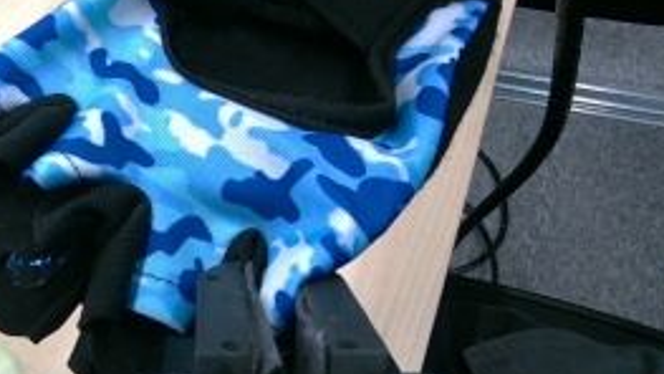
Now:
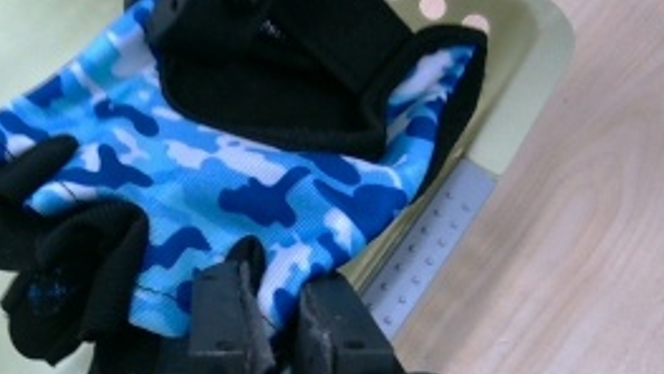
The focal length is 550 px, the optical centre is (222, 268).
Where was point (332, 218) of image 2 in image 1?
moved
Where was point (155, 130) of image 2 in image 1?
moved
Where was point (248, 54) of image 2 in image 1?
moved
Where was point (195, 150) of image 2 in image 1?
moved
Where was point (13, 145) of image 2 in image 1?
moved
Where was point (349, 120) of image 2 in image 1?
moved
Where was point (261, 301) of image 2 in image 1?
moved
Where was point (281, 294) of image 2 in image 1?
moved
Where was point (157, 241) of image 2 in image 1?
moved
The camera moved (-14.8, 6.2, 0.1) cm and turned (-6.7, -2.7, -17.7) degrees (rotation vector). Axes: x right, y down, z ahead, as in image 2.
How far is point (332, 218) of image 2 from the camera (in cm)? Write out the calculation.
In image 1: it moved, so can't triangulate
Depth by eye: about 8.3 cm
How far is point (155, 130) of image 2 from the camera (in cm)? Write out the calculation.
In image 1: it moved, so can't triangulate
Depth by eye: about 10.2 cm
